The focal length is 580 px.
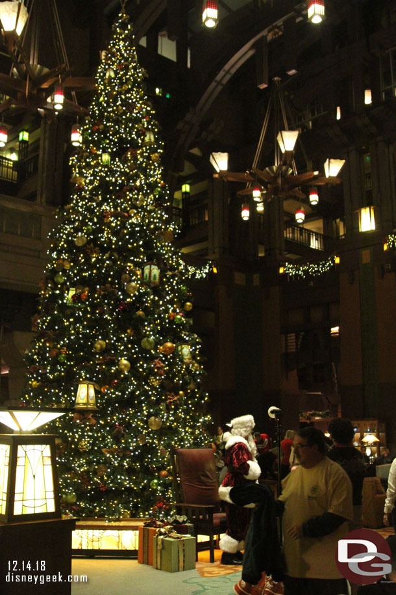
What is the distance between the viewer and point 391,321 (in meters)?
13.3

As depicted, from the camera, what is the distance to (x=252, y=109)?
56.2 ft

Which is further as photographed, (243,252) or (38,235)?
(243,252)

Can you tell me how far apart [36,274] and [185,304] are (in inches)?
193

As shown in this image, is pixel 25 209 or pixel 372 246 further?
pixel 372 246

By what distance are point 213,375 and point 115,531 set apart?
9.76 meters

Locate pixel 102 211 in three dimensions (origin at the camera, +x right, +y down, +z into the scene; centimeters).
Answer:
(-120, -109, 730)

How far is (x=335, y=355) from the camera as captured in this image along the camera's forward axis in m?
14.5

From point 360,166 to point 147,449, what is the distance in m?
10.7

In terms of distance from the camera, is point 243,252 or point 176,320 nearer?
point 176,320

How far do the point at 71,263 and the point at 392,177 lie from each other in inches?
379

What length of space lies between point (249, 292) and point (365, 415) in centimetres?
497

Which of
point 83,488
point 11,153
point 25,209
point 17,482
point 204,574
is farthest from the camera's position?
point 11,153

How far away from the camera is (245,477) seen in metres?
4.82

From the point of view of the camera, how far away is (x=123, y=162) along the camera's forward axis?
7.62 meters

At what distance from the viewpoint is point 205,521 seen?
222 inches

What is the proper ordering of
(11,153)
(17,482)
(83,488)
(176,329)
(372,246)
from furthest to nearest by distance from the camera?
(11,153) → (372,246) → (176,329) → (83,488) → (17,482)

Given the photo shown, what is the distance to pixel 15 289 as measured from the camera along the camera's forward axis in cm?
1134

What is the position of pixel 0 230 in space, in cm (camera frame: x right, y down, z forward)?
(-383, -130, 1121)

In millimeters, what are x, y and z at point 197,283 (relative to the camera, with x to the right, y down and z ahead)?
(-26, -370, 15688)

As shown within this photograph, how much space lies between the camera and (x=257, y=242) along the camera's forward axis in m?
17.1

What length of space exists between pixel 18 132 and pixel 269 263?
802 cm

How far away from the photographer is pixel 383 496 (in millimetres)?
7574
